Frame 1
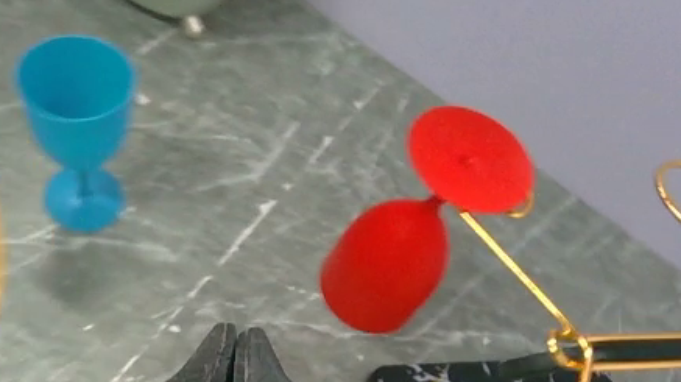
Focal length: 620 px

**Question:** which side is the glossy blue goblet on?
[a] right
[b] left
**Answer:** b

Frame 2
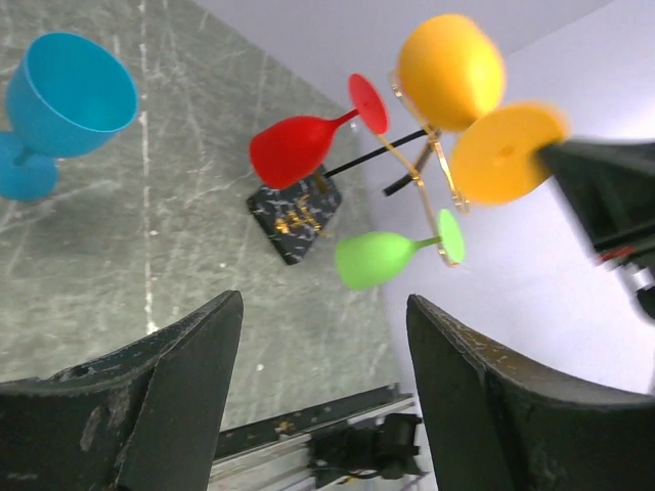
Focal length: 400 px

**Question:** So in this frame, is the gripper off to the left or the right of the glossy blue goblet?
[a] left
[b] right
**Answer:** b

